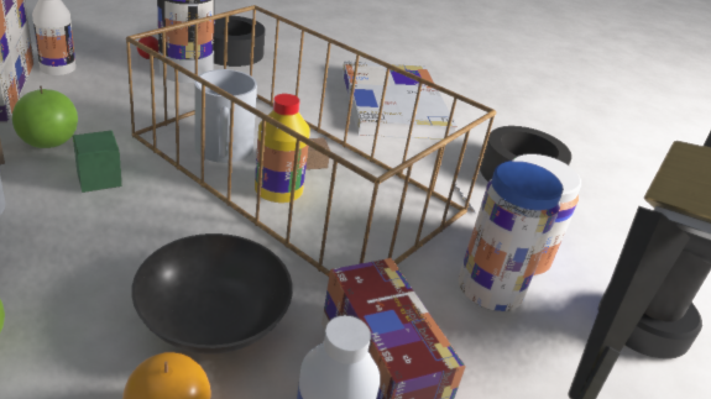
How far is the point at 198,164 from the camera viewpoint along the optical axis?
2.617 ft

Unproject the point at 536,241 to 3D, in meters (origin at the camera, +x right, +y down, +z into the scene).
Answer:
(0.167, 0.038, 0.607)

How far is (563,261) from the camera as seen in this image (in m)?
0.75

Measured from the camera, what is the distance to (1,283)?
0.59 meters

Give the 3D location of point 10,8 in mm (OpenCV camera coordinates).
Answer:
(-480, -266, 821)

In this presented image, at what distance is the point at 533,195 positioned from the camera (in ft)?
1.91

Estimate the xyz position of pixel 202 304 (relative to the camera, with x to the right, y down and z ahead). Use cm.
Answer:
(-14.9, 10.1, 60.4)

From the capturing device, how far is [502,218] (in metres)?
0.60

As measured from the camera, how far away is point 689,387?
0.62 metres

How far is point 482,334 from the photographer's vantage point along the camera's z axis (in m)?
0.64

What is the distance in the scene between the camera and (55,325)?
22.06 inches

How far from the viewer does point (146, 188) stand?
2.436 ft
